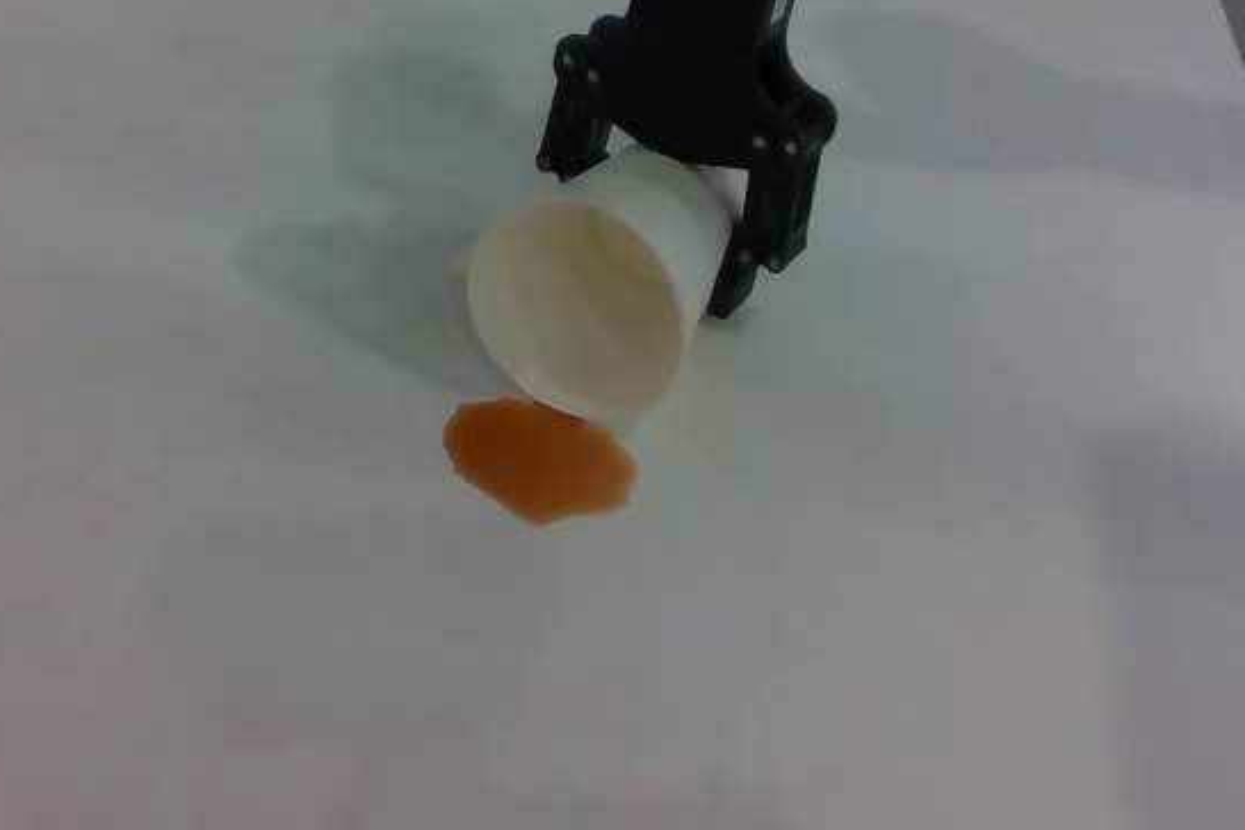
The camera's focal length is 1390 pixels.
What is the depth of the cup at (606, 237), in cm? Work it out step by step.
Actual span ≈ 8.5 cm
Endpoints: (538, 400), (643, 150)
Apparent span = √((643 − 538)² + (400 − 150)²) = 271 px
Distance = focal length × actual span / apparent span = 1390 × 8.5 / 271 = 43.6 cm
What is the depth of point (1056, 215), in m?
0.54
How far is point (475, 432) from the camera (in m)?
0.42
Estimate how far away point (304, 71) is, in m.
0.56
